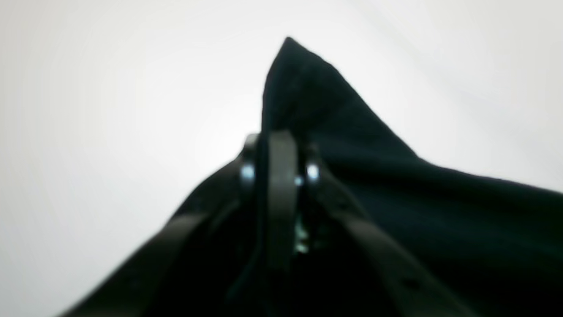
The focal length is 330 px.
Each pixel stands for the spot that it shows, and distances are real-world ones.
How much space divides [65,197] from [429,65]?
24.4 cm

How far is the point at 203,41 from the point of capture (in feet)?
0.765

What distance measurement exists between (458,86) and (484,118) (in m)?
0.026

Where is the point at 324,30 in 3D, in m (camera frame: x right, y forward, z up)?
(0.030, 0.236, 0.088)

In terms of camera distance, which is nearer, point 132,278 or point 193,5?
point 132,278

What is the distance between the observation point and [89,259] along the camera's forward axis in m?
0.178

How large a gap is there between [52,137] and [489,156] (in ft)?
0.885

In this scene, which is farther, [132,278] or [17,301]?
[17,301]

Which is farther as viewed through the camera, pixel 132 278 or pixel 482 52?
pixel 482 52

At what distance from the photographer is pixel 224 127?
8.27 inches

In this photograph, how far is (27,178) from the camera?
0.646 ft

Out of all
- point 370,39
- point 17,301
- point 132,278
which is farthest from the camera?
point 370,39

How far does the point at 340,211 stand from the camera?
87 mm

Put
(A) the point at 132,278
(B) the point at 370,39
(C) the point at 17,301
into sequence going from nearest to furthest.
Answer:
(A) the point at 132,278 < (C) the point at 17,301 < (B) the point at 370,39

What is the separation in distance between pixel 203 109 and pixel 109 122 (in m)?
0.061

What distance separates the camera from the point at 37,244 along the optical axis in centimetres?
18.1

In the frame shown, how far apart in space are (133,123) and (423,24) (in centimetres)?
20.7

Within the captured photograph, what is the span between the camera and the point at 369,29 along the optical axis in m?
0.236

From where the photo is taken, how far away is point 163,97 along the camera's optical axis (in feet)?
0.714

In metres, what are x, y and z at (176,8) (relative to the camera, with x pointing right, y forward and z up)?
(-0.076, 0.242, 0.107)

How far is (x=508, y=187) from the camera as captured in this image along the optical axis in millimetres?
181

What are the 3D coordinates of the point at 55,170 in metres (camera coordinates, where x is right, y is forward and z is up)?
(-0.139, 0.199, -0.007)

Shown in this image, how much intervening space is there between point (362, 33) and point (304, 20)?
4.1 cm
